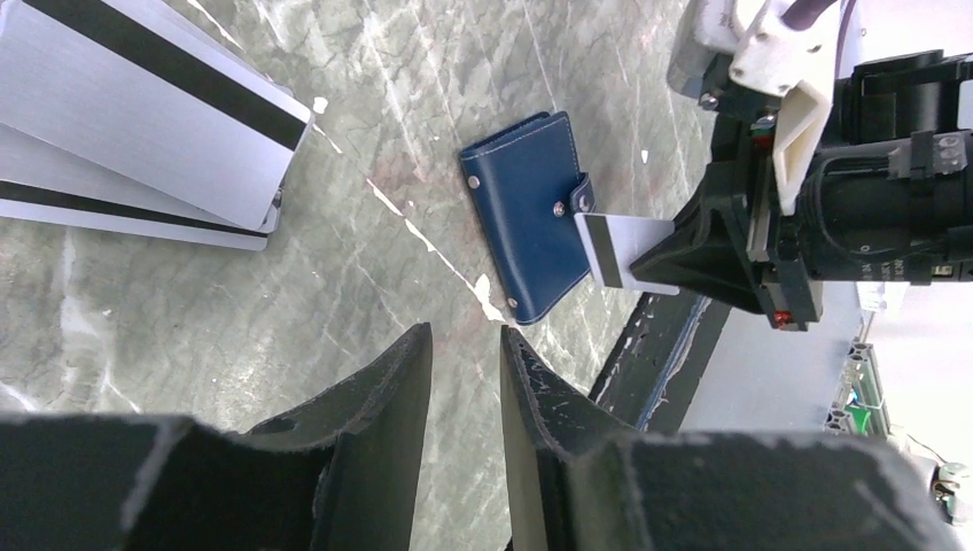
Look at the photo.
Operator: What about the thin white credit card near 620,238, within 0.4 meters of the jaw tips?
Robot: yep
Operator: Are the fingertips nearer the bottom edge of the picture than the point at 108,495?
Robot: nope
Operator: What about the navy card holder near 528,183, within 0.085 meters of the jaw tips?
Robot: nope
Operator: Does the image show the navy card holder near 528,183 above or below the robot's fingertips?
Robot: above
